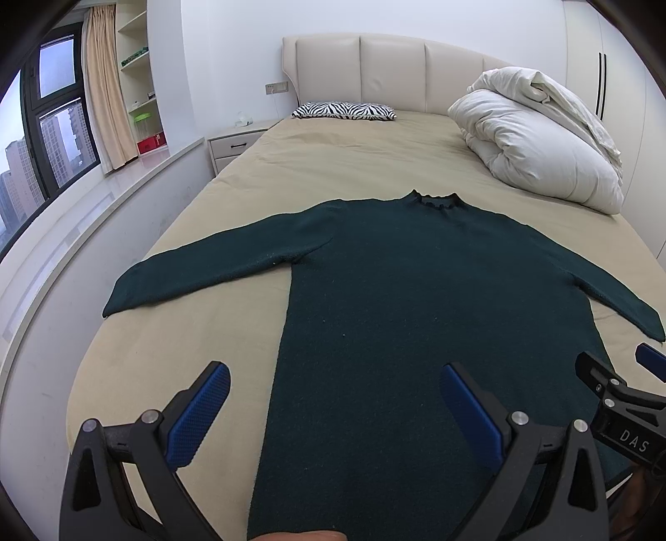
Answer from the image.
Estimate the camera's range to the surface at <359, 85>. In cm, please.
~133.6 centimeters

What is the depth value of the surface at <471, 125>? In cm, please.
~64.2 centimeters

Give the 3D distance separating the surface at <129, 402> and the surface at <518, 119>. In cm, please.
~97.4 centimeters

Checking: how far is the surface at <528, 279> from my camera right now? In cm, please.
~29.9 centimeters

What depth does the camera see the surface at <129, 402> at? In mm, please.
~200 millimeters

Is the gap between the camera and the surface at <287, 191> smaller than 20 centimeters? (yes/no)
No

